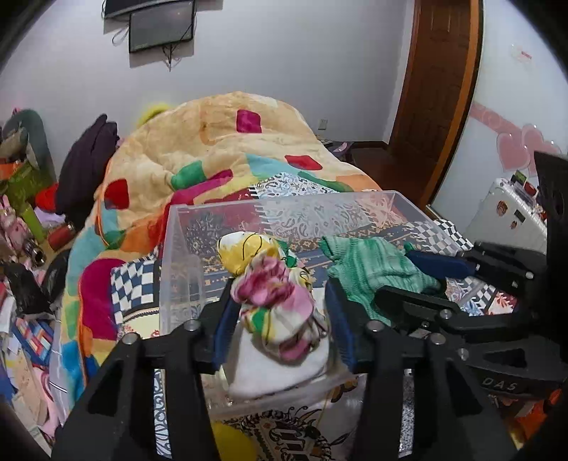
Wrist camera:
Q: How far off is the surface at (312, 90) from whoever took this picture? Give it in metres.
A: That's 1.461 m.
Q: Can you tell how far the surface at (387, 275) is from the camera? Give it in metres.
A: Estimated at 0.133 m.
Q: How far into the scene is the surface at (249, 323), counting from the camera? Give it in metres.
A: Roughly 0.089 m from the viewpoint.
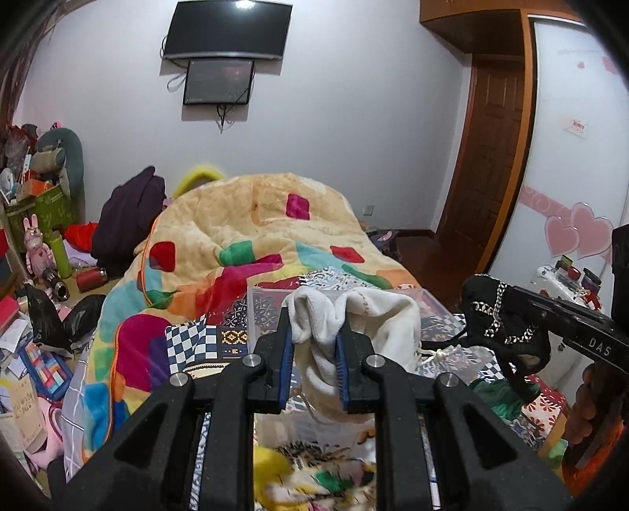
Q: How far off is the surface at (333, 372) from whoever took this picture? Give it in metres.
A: That's 0.099 m.
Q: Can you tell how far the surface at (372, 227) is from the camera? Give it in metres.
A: Estimated at 1.703 m.
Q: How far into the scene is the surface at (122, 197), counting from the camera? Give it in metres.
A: Roughly 0.638 m from the viewpoint.
